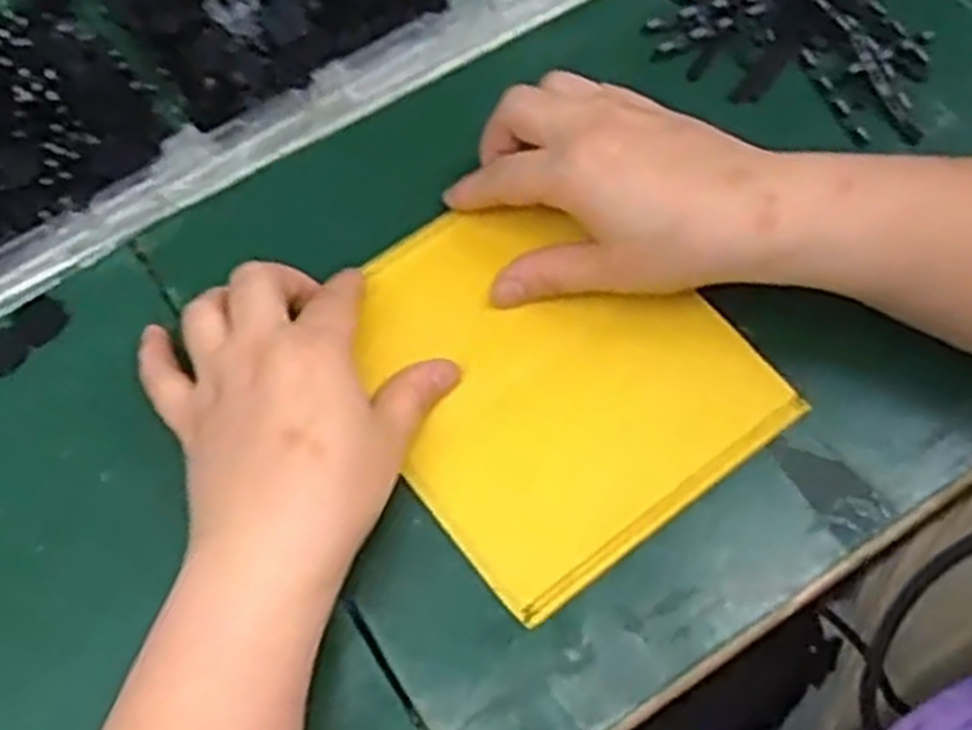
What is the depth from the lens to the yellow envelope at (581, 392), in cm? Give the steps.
Opposite edges: (421, 226), (662, 527)
True size across the view ≈ 16.6 cm
Apparent size = √((662 − 421)² + (527 − 226)²) = 386 px
Focal length ≈ 1010 px
Distance = focal length × true size ÷ apparent size = 1010 × 16.6 ÷ 386 = 43.4 cm
